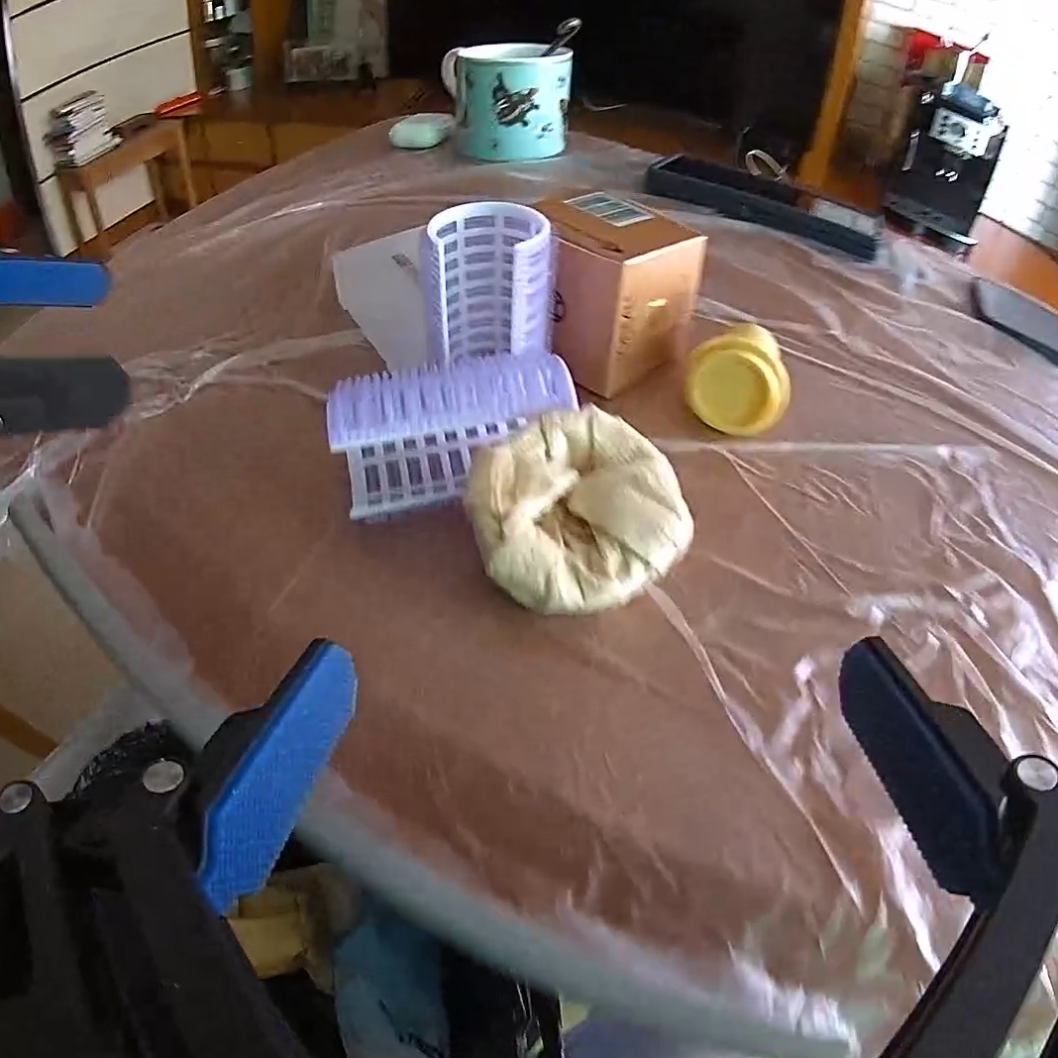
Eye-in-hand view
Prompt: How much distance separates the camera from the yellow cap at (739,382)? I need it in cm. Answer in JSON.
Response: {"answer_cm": 21}

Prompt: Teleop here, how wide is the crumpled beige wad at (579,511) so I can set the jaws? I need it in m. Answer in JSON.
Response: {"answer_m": 0.06}

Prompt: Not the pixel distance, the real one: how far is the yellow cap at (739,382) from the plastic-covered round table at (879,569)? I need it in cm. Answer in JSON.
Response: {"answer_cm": 8}

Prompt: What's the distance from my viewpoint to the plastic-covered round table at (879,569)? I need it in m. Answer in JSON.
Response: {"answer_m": 0.19}

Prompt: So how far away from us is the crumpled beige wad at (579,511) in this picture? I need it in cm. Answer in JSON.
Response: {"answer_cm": 16}

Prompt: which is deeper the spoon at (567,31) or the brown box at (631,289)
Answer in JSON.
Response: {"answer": "spoon"}

